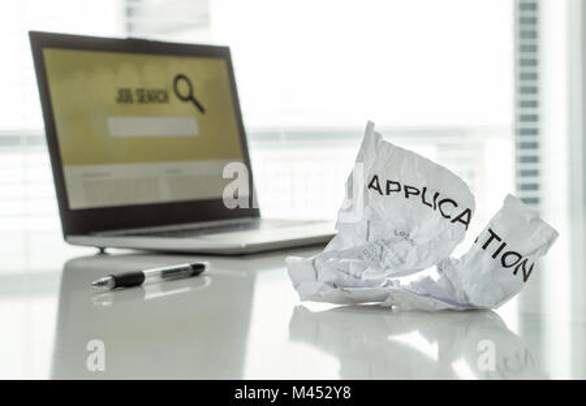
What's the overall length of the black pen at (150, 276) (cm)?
Around 12.1 cm, longest side.

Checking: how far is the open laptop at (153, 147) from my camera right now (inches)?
72.5 in from the camera.

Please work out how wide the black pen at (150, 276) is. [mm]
About 12 mm across.

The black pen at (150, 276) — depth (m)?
Around 1.420 m.

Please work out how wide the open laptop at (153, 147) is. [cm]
Approximately 31.9 cm.

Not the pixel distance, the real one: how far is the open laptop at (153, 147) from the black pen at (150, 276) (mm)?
~450 mm

